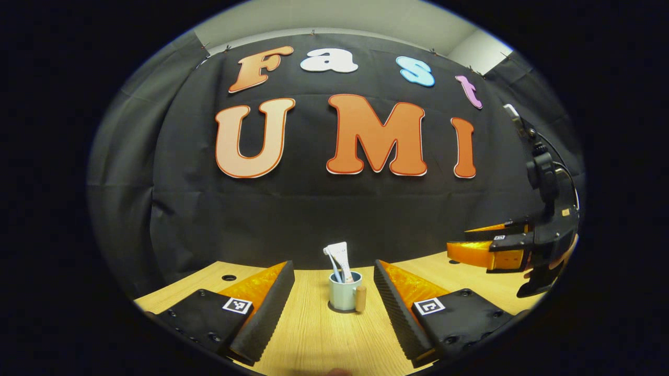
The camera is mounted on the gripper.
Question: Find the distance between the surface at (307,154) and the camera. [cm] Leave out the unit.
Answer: 50.4

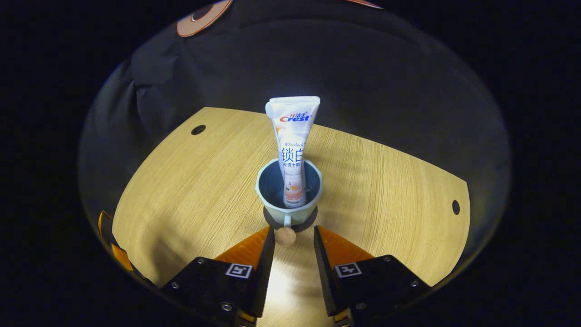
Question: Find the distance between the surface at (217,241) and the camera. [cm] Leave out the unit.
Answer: 22.7

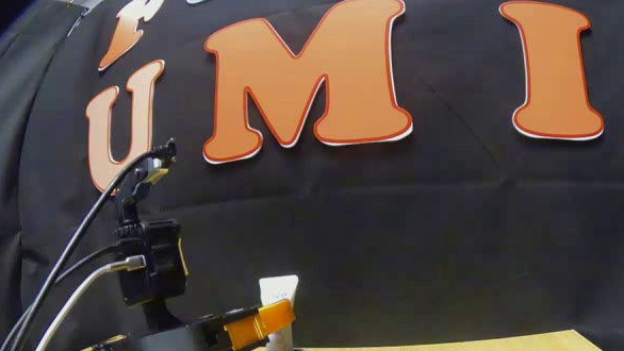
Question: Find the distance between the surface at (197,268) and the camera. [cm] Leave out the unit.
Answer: 62.8

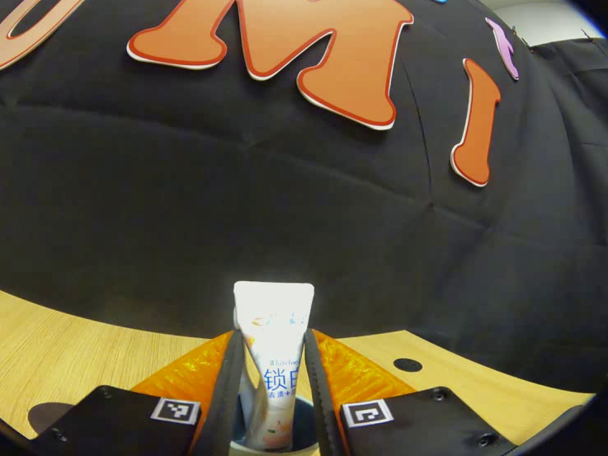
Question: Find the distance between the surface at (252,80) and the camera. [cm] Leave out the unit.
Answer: 26.6

